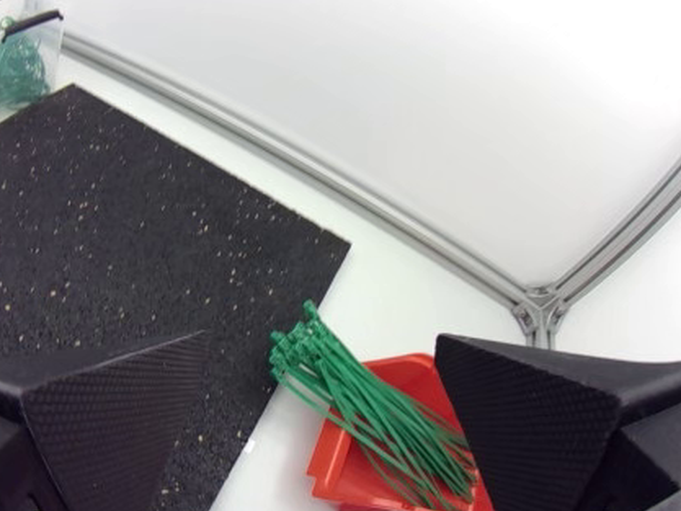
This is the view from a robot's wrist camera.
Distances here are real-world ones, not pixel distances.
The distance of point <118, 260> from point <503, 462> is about 41.4cm.
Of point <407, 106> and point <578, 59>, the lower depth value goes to point <578, 59>.
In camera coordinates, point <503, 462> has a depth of 7.5cm.
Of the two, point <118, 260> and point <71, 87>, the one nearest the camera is point <118, 260>.
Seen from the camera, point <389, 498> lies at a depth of 33.1cm.
